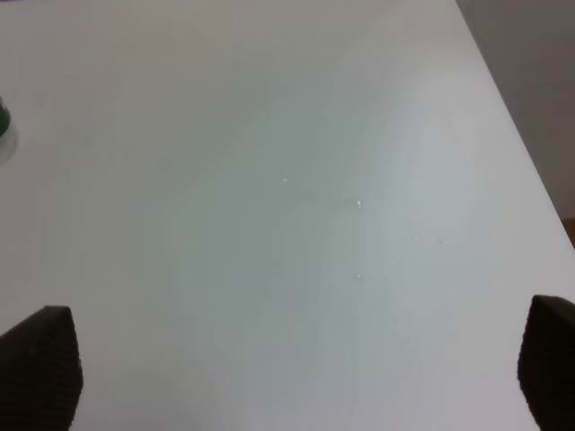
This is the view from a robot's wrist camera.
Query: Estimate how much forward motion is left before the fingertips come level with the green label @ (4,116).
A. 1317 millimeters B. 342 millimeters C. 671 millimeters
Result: B
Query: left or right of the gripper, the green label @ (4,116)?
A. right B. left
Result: B
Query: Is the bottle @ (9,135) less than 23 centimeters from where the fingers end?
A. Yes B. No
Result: B
